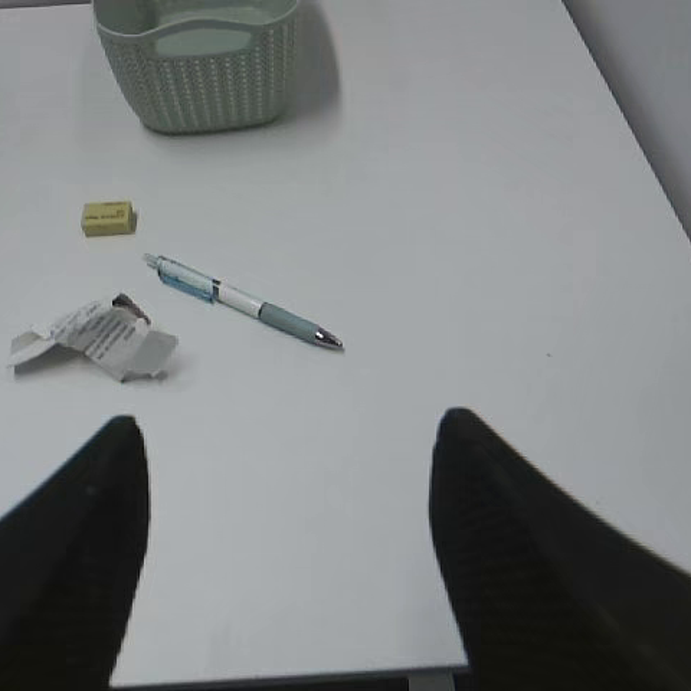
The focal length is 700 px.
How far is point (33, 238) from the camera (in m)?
0.487
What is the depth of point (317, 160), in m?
0.525
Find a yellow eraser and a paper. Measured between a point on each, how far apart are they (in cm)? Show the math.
Yellow eraser: pixel (102, 216), depth ≈ 48.3 cm
Paper: pixel (113, 331), depth ≈ 39.5 cm
Gap in the image plane ≈ 8.2 cm
Depth gap = 48.3 - 39.5 = 8.8 cm
Distance = sqrt(gap in the image plane^2 + depth gap^2) = sqrt(8.2^2 + 8.8^2) = 12.0 cm
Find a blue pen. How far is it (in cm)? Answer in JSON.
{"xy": [176, 274], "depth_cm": 45.4}
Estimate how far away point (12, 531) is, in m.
0.082
